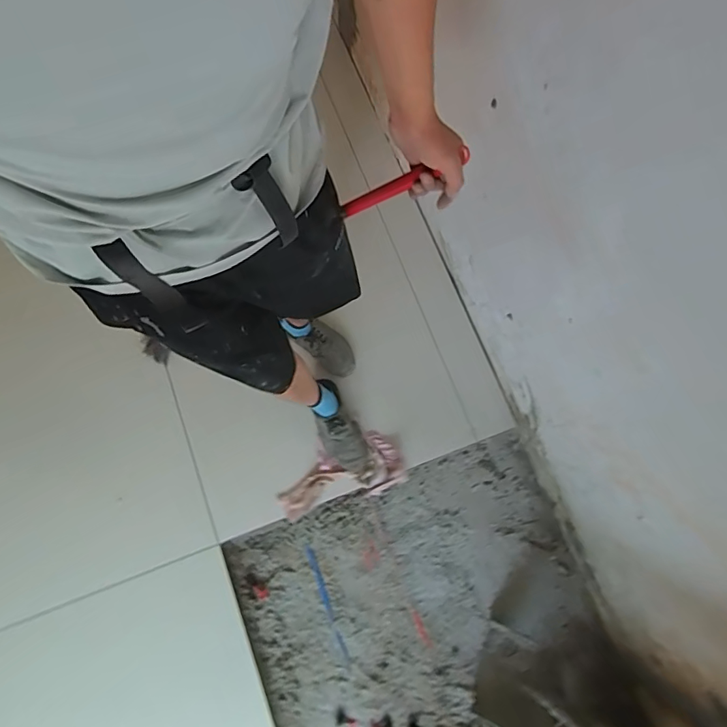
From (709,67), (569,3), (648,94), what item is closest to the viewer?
(709,67)

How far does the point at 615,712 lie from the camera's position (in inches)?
43.30

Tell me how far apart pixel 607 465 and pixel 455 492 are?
0.470m

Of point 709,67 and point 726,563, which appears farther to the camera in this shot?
point 726,563

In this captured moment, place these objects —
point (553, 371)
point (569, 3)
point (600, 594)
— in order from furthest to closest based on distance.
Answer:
point (600, 594), point (553, 371), point (569, 3)

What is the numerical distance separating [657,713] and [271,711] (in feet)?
2.821

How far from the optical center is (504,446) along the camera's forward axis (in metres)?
1.268

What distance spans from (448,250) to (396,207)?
0.698ft

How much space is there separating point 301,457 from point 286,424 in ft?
0.334

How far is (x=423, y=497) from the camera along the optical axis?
1268 mm

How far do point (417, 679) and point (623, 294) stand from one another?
1.030 m

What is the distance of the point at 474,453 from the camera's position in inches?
50.48

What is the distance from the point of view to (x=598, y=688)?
1140 millimetres

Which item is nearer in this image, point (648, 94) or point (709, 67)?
point (709, 67)

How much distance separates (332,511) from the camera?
1.251 meters

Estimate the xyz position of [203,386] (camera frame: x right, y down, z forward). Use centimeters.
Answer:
(-44.7, 6.5, 131.6)

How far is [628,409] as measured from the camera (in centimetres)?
75.7

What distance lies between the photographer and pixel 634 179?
0.575 m

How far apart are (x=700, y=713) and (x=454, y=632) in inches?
19.91

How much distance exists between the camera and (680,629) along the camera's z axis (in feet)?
2.758

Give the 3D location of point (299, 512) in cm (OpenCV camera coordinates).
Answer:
(-16.6, 38.4, 121.7)

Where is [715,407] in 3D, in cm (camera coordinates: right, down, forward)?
(43.0, 5.4, 57.7)

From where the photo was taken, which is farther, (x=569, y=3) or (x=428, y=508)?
(x=428, y=508)
